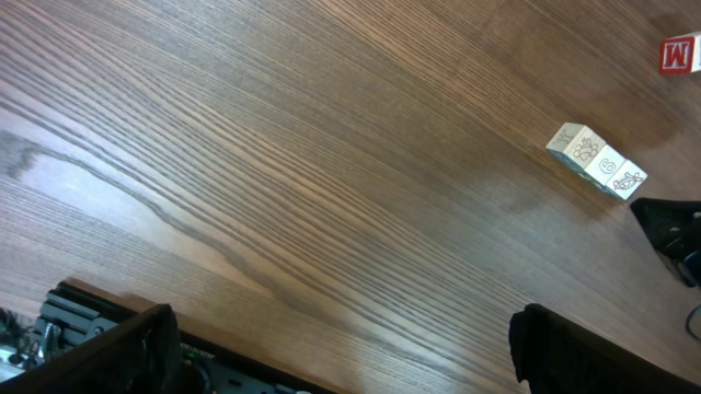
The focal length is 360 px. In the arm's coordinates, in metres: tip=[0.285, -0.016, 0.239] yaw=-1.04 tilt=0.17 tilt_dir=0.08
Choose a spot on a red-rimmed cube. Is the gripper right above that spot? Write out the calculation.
Red-rimmed cube: at (680, 59)
Where the gripper would land: (329, 155)
Error right in the image ≈ 0.313 m
Error up in the image ≈ 0.090 m
Image right, in the arm's axes = (cos(yaw), sin(yaw)) = (cos(-1.04), sin(-1.04)) = (0.506, -0.862)
Image up, in the arm's axes = (-sin(yaw), cos(yaw)) = (0.862, 0.506)
Move = error right × image right + error up × image up = 0.313 × (0.506, -0.862) + 0.090 × (0.862, 0.506) = (0.236, -0.224) m
Goal = tip + move = (0.285, -0.016) + (0.236, -0.224) = (0.521, -0.240) m
Length of the move = √(0.236² + (-0.224)²) = 0.325 m
Lined up (within 0.02 m)? 0.325 ≥ 0.02, so no
